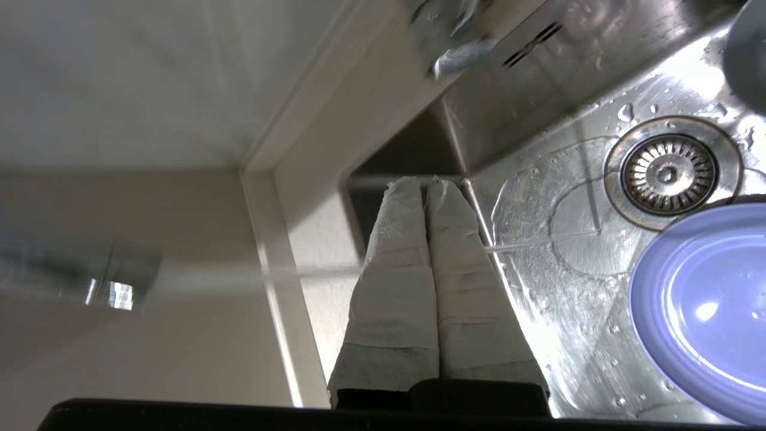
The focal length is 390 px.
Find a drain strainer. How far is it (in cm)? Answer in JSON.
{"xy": [674, 163], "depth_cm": 38.6}
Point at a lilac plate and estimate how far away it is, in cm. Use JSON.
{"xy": [698, 282], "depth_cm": 37.4}
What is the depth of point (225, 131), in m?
0.492
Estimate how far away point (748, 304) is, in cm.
34.9
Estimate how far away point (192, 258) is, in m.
0.507
